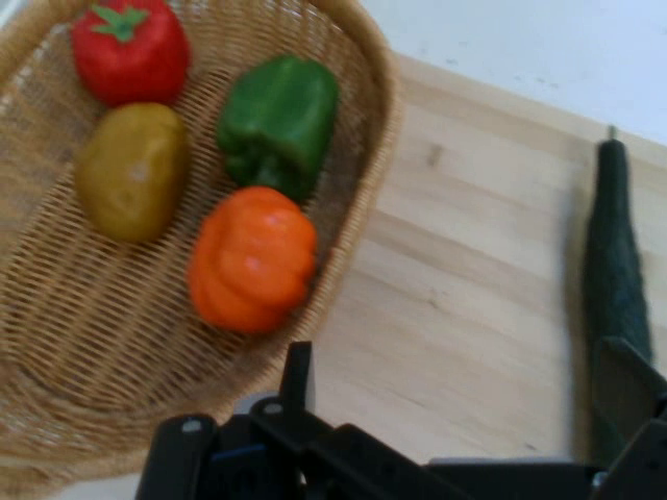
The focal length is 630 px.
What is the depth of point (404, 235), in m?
0.42
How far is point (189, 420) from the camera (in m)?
0.12
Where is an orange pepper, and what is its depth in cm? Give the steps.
Position in the image: (252, 258)
Edges: (229, 329), (279, 192)
Apparent size = sqrt((279 - 229)^2 + (329 - 192)^2) = 146 px
Physical size: about 8.1 cm
Depth = focal length * physical size / apparent size = 630 * 8.1 / 146 = 35.0 cm
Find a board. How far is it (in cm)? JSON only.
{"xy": [479, 313], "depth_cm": 39.5}
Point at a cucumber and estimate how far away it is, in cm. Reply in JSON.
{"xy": [616, 282], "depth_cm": 36.1}
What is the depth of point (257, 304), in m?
0.33
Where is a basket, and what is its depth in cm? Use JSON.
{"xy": [64, 313], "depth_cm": 39.1}
